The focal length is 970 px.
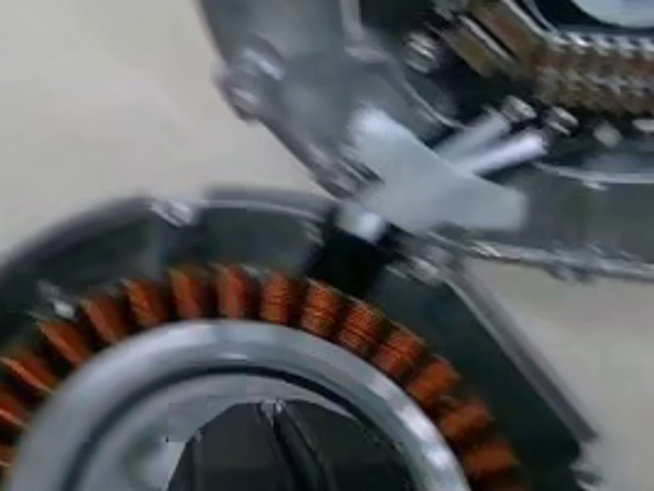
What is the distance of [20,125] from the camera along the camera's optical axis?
157mm

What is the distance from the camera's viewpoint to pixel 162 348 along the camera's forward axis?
0.398 ft

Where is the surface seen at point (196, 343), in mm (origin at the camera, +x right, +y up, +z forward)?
(-17, -12, 123)

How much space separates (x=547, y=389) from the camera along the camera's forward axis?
5.14 inches

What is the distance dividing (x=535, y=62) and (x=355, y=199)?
0.090 ft

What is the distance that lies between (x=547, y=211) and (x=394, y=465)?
5.5 cm

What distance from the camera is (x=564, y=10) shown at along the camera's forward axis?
0.113 meters

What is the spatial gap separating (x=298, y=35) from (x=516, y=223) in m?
0.036

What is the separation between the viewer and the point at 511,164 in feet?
0.402

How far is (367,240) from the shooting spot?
0.132m

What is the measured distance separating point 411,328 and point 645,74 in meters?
0.041

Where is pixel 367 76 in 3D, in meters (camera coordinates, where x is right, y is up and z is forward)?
(0.004, 0.020, 0.118)

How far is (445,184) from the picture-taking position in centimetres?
12.5

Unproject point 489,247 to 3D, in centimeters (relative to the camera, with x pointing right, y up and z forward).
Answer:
(2.0, -0.1, 12.9)

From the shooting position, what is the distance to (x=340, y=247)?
0.434 feet

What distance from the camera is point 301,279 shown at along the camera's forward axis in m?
0.130

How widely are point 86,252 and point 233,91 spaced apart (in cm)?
2.8
